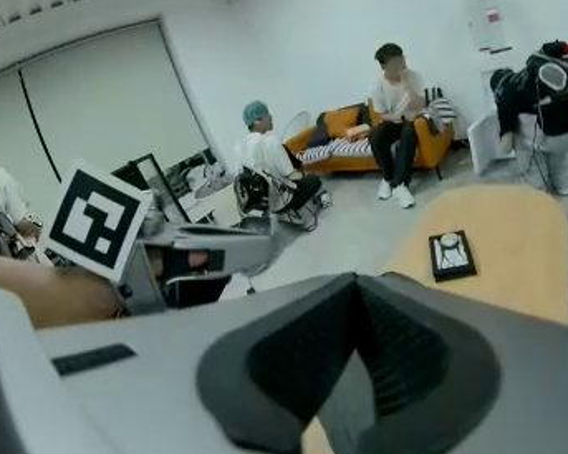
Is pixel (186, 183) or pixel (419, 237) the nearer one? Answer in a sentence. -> Between pixel (419, 237) and pixel (186, 183), the nearer to the camera turns out to be pixel (419, 237).
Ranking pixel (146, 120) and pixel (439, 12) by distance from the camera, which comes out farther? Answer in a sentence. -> Between pixel (146, 120) and pixel (439, 12), the more distant from the lens is pixel (146, 120).
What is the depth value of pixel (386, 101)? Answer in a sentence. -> Pixel (386, 101) appears at a camera distance of 65.6 inches.
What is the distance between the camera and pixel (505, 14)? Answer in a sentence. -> The distance from the camera to pixel (505, 14) is 32.1 inches.
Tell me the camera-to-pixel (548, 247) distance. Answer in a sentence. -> The estimated depth of pixel (548, 247) from the camera is 16.2 inches.
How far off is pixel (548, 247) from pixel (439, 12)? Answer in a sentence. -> The straight-line distance between pixel (439, 12) and pixel (548, 247) is 73.5 inches.
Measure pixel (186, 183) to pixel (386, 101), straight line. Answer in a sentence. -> Measured point to point, pixel (186, 183) and pixel (386, 101) are 98.2 inches apart.
